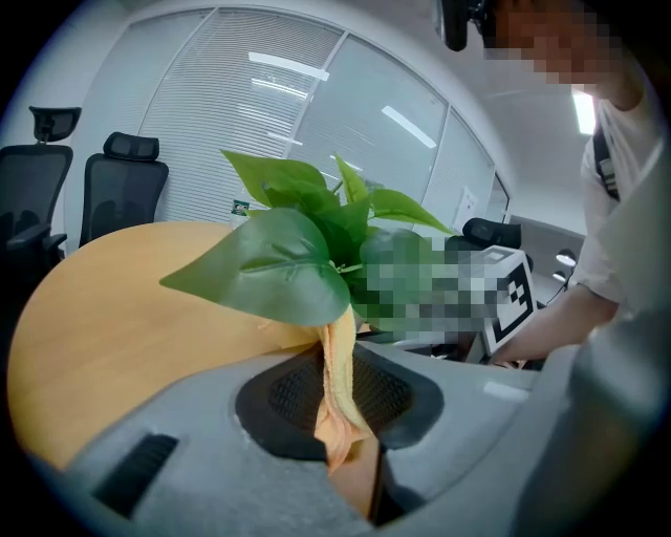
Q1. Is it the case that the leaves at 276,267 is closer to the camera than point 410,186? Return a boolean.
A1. true

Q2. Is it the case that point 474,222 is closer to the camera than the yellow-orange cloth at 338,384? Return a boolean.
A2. false

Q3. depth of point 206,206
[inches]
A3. 30.4in

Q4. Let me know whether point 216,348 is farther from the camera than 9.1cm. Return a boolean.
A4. true

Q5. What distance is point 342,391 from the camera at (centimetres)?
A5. 8.6cm

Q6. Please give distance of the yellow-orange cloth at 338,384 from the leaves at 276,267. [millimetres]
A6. 83mm

